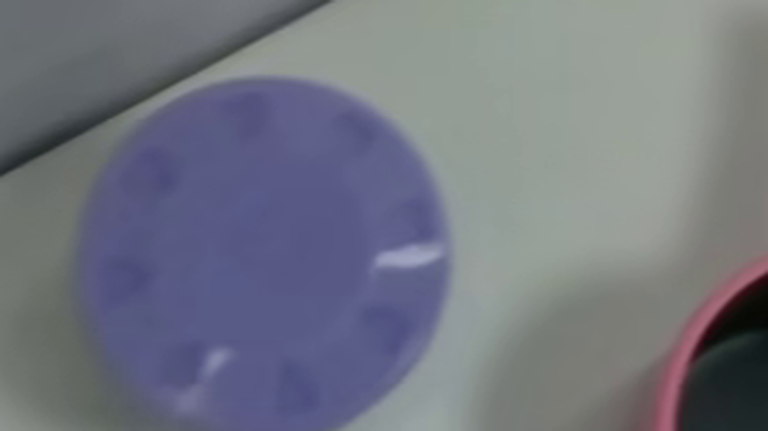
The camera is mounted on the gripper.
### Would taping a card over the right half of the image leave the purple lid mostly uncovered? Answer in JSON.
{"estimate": "yes"}

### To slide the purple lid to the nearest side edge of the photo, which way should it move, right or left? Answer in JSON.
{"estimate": "left"}

